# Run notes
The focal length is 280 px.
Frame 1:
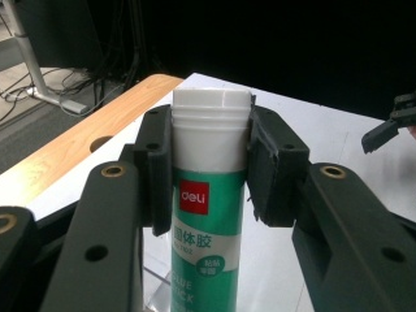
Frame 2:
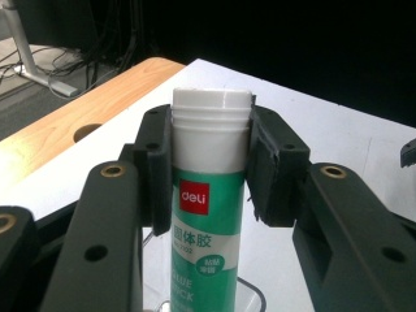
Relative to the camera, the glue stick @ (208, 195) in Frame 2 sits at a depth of 101 millimeters.
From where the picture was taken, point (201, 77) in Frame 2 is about 472 millimeters away.
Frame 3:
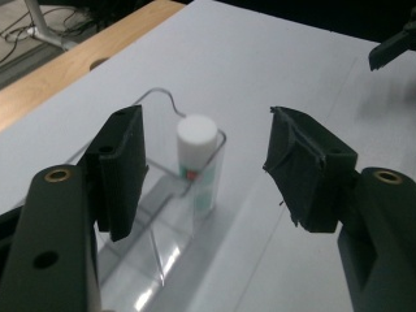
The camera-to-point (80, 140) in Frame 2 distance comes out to 354 millimeters.
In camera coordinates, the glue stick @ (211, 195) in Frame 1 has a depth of 100 millimeters.
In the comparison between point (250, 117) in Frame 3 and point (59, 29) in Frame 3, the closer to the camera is point (250, 117) in Frame 3.
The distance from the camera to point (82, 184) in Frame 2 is 278 millimeters.
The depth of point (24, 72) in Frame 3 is 1446 millimeters.
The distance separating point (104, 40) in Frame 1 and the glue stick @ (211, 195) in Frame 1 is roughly 1774 millimeters.
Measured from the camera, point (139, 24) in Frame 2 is 1400 millimeters away.
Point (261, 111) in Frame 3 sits 342 millimeters from the camera.
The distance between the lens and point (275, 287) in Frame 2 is 230 millimeters.
